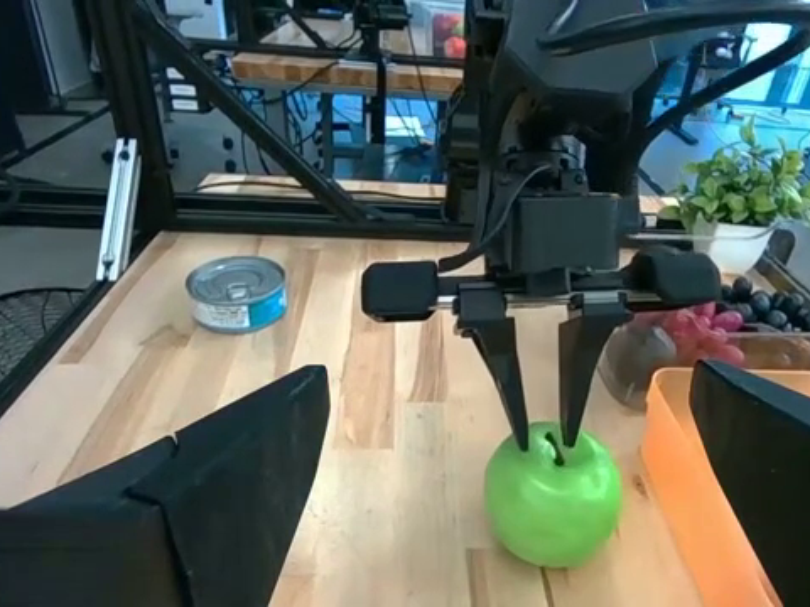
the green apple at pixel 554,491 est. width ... 0.077 m.
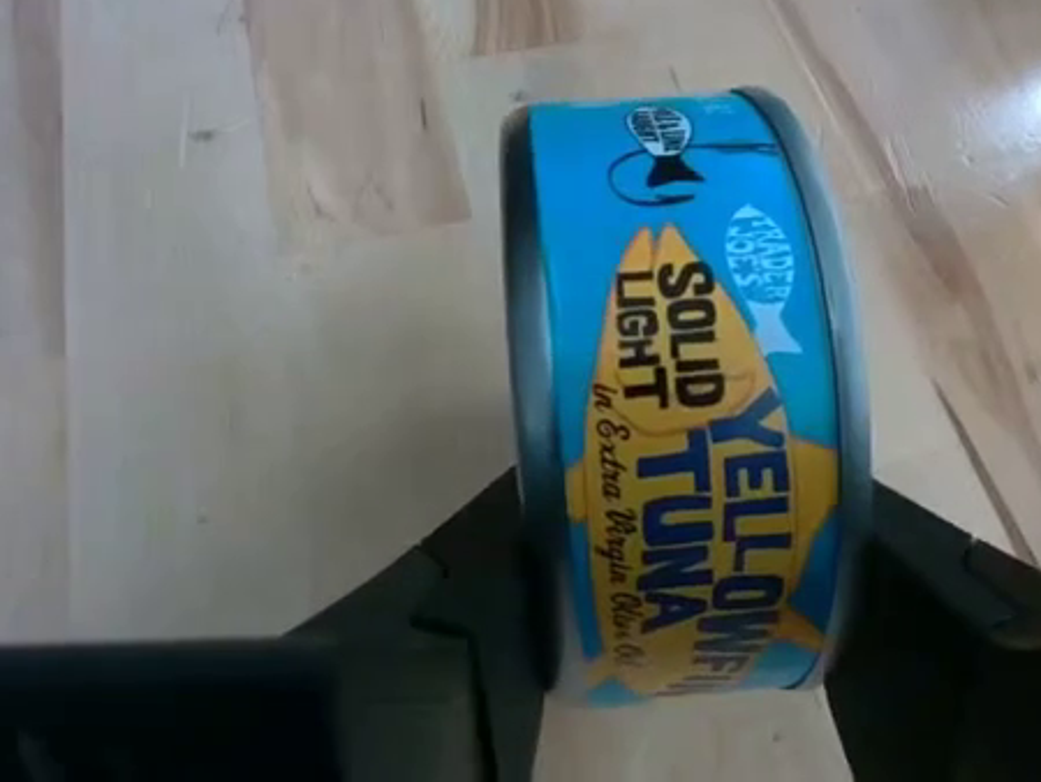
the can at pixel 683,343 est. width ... 0.035 m.
